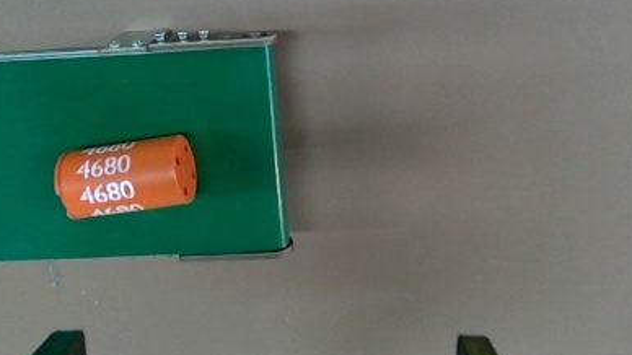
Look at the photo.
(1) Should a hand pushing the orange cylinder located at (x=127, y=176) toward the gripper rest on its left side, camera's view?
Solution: yes
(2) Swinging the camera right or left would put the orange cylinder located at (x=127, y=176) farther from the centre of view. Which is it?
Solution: right
